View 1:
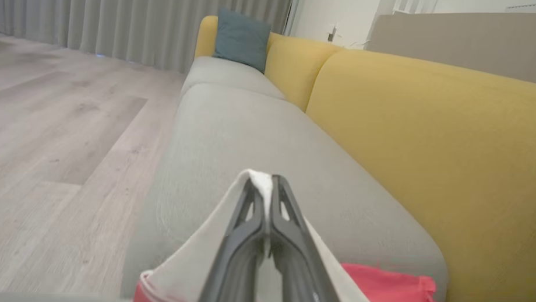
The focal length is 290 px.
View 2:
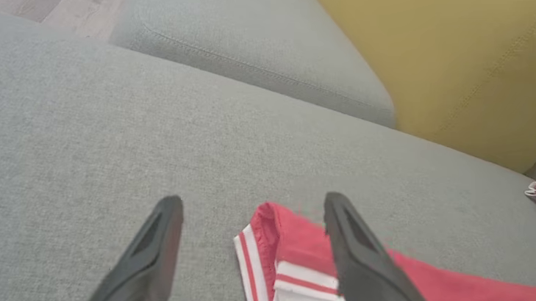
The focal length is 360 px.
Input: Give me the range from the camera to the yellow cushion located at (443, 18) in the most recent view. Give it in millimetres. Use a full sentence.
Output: From where the picture was taken, the yellow cushion located at (443, 18) in the most recent view is about 775 mm away.
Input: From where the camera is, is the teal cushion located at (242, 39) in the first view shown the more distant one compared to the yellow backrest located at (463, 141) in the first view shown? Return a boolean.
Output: True
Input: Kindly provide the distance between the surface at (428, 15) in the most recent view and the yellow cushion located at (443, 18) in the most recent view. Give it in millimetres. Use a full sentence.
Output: Between the surface at (428, 15) in the most recent view and the yellow cushion located at (443, 18) in the most recent view, the distance is 50 mm.
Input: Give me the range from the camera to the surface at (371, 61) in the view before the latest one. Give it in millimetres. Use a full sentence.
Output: Relative to the camera, the surface at (371, 61) in the view before the latest one sits at a depth of 1049 mm.
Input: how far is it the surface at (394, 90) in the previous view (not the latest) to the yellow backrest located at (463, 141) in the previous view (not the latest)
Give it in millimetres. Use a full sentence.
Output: Going straight from the surface at (394, 90) in the previous view (not the latest) to the yellow backrest located at (463, 141) in the previous view (not the latest) covers 299 mm.
